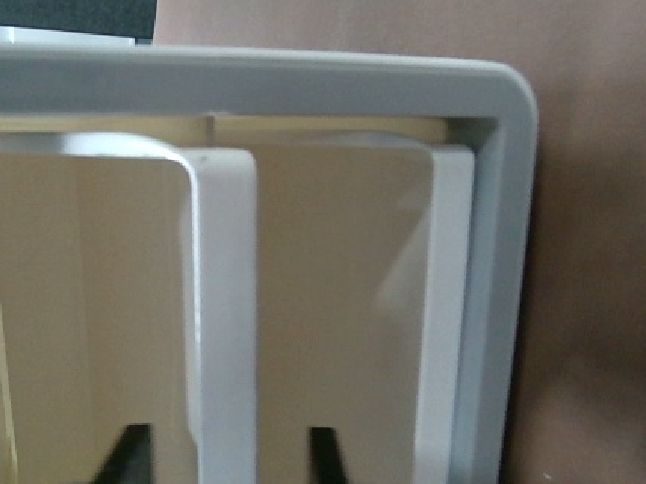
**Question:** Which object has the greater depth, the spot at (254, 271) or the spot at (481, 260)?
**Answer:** the spot at (481, 260)

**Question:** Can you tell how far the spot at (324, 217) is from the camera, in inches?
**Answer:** 7.8 inches

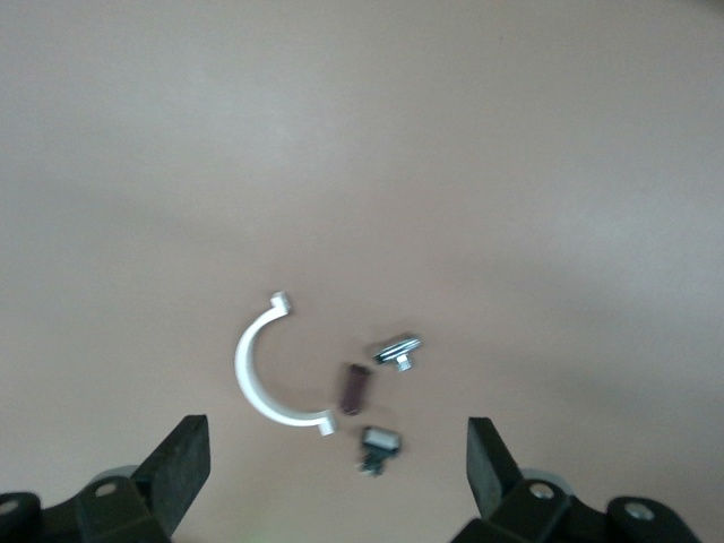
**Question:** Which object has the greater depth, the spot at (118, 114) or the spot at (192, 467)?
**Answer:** the spot at (118, 114)

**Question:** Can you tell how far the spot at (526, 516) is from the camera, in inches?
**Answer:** 3.8 inches

